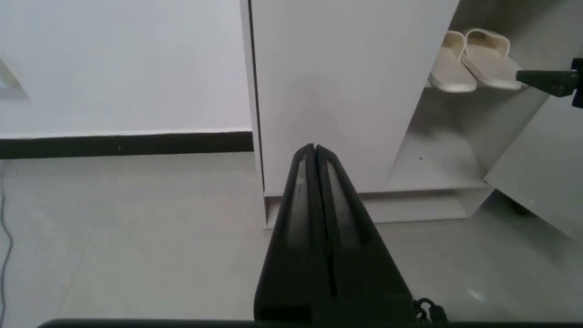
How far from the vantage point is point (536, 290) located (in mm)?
572

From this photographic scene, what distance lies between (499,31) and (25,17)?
81.1 centimetres

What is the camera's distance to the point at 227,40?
54.5 centimetres

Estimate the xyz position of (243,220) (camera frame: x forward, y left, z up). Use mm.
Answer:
(623, 97, -114)

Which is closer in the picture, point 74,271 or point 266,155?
point 266,155

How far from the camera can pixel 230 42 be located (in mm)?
547

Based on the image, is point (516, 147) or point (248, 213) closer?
point (516, 147)

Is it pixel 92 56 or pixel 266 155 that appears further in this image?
pixel 92 56

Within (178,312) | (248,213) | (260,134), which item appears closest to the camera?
(260,134)

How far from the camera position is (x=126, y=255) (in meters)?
0.572

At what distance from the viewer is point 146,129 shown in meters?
0.668

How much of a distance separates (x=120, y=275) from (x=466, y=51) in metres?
0.710

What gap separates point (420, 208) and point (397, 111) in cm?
33.6

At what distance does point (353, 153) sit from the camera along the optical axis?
45.6 centimetres

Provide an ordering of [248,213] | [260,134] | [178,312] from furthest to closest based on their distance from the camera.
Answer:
[248,213], [178,312], [260,134]

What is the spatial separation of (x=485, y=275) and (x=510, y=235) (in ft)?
0.421

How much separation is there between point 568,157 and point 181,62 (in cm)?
65.3

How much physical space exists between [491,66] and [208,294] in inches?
23.62

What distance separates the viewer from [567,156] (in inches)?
16.63

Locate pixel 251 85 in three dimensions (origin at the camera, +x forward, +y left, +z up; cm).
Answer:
(35.2, 4.5, 9.6)

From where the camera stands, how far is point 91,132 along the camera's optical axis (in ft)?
2.172

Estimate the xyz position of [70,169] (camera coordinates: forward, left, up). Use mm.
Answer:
(684, 509, -9)

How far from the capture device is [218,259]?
0.573m
